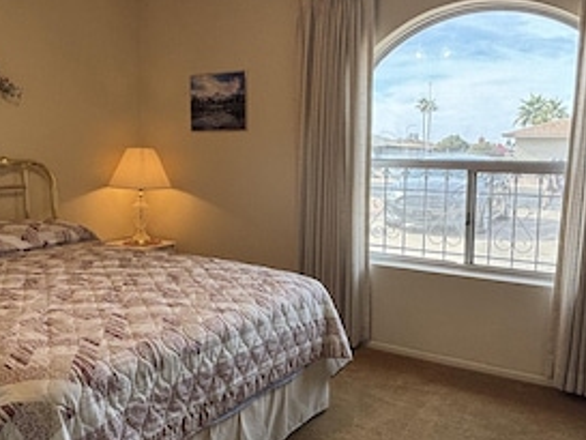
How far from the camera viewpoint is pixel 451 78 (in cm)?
357

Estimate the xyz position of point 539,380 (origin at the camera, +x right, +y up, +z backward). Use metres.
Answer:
(1.40, -0.92, -3.31)

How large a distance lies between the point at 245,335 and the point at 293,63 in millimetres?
2282

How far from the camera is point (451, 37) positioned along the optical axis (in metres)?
3.52

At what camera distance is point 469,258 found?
357 cm

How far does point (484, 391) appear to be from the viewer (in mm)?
3208

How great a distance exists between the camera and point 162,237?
473cm

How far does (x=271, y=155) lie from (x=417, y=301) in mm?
1442

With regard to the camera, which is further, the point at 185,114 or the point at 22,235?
the point at 185,114

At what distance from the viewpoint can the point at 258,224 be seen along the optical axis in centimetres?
422

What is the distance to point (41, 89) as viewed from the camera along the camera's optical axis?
3.85 metres

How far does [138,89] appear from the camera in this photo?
15.2 ft

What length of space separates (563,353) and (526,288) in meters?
0.39

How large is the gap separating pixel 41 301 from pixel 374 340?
227cm

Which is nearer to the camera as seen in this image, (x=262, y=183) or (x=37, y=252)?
(x=37, y=252)

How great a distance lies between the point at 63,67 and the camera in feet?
13.1

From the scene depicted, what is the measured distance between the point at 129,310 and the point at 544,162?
2.43 m

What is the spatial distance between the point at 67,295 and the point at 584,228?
2.57m

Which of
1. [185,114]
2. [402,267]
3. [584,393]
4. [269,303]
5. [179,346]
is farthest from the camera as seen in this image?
[185,114]

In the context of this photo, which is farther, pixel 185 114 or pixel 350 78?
pixel 185 114

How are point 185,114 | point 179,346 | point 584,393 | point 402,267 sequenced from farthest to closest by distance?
point 185,114, point 402,267, point 584,393, point 179,346

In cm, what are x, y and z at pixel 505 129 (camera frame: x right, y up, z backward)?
(125, 53, -340)

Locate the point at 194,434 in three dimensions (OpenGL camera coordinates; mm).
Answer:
(-355, -758, -1993)
